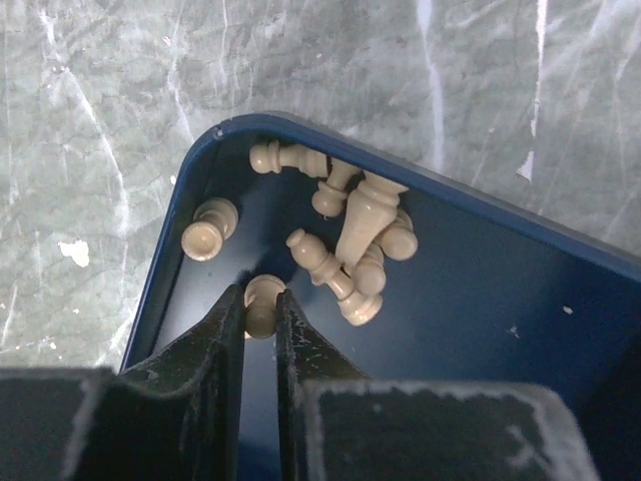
Q: Camera-to-spot at pixel (348,294) range?
A: I'd estimate 164 mm.
Q: Camera-to-spot at pixel (529,321) range?
A: I'd estimate 184 mm.
Q: Camera-to-spot at pixel (161,248) range?
A: I'd estimate 110 mm.
